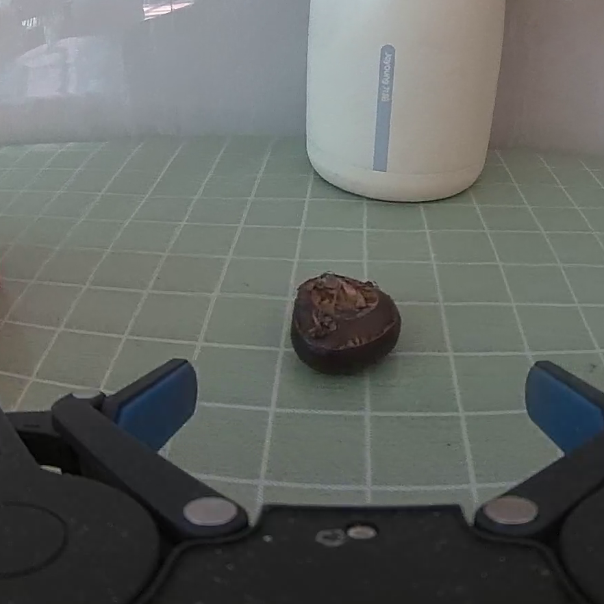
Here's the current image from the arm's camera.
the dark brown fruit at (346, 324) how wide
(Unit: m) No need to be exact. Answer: It's about 0.04 m across.
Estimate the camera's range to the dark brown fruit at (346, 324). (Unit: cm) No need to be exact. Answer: Somewhere near 20 cm.
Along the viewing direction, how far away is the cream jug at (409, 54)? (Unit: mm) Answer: The depth is 277 mm.
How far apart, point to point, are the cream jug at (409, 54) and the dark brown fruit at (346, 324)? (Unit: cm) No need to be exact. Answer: That's roughly 17 cm.
